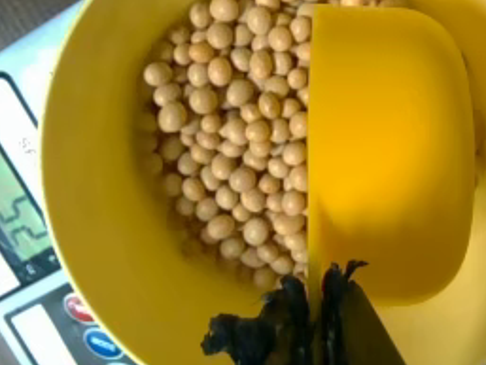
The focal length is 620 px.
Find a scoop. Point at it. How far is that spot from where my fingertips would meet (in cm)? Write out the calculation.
Where the fingertips would meet: at (295, 339), depth ≈ 9.5 cm
Scoop: at (388, 114), depth ≈ 11.9 cm
Ahead = object depth - fingertip depth = 11.9 - 9.5 = 2.4 cm
Right of the fingertips ≈ 1.8 cm
Down from the fingertips ≈ -3.5 cm
Distance = √(ahead² + right² + down²) = √(2.4² + 1.8² + (-3.5)²) = 4.6 cm
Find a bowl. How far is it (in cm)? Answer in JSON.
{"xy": [154, 290], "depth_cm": 15.8}
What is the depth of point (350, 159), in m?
0.116
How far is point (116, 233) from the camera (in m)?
0.156
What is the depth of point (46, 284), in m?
0.215
